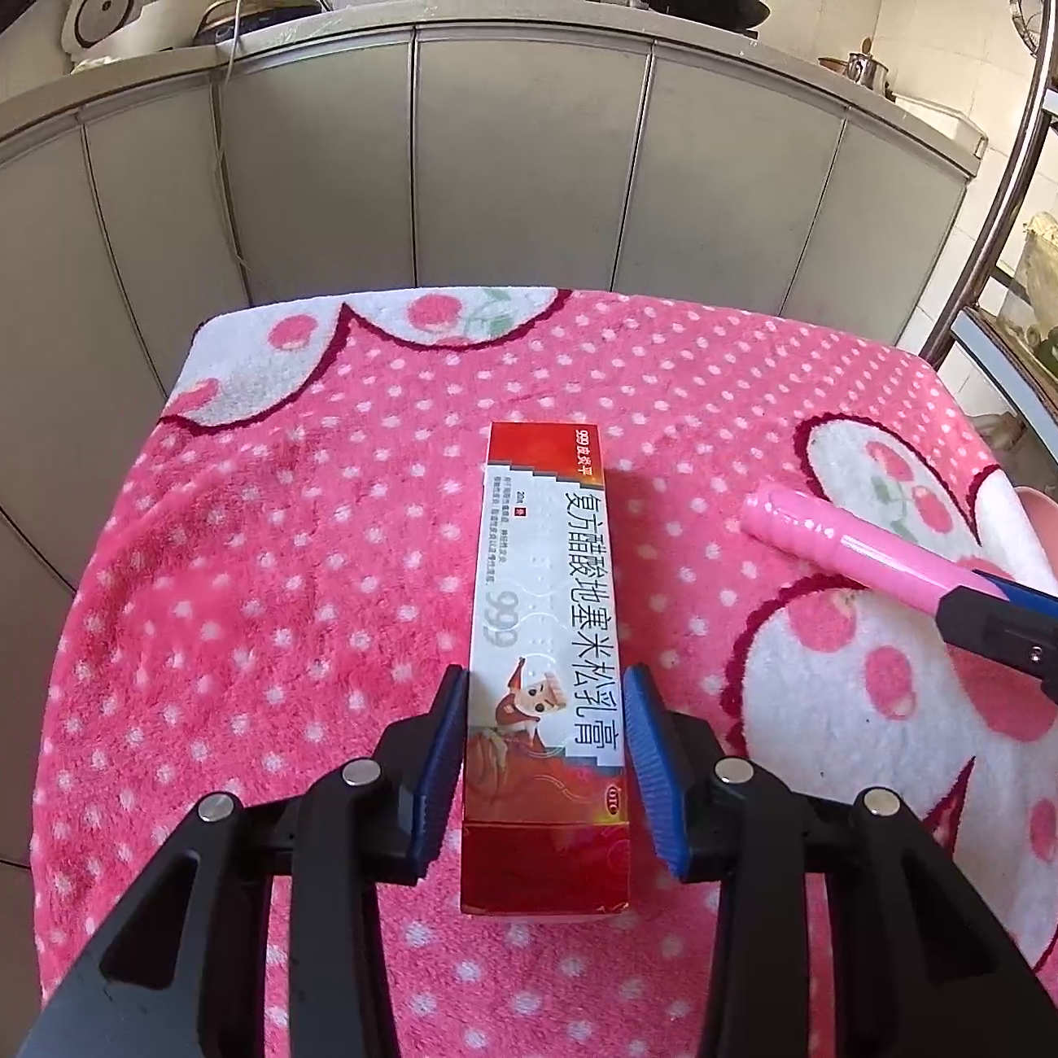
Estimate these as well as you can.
the long red-and-white cardboard box at [544, 618]_width (centimeters) = 3.9
the grey panelled cabinet fronts at [520, 163] depth value (centimeters) = 69.4
farther from lens, the long red-and-white cardboard box at [544, 618] or the fluffy pink polka-dot towel at [326, 521] = fluffy pink polka-dot towel
